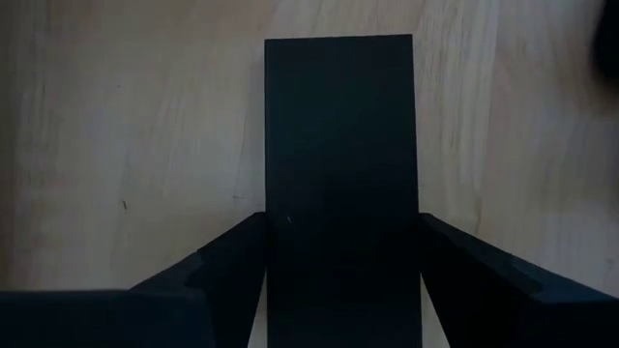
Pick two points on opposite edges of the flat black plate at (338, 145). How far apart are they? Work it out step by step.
Real span ~ 4.5 cm
Opposite edges: (266, 194), (417, 191)
Span in the image = sqrt((417 - 266)**2 + (194 - 191)**2) = 151 px
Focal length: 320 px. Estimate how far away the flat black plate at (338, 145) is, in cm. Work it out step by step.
Depth = focal length * real span / span in the image = 320 * 4.5 / 151 = 9.5 cm
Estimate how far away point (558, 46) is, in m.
0.094
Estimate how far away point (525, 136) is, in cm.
9.6
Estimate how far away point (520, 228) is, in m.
0.097
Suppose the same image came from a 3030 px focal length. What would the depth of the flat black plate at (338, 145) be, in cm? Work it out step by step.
Depth = focal length * real span / span in the image = 3030 * 4.5 / 151 = 90.3 cm
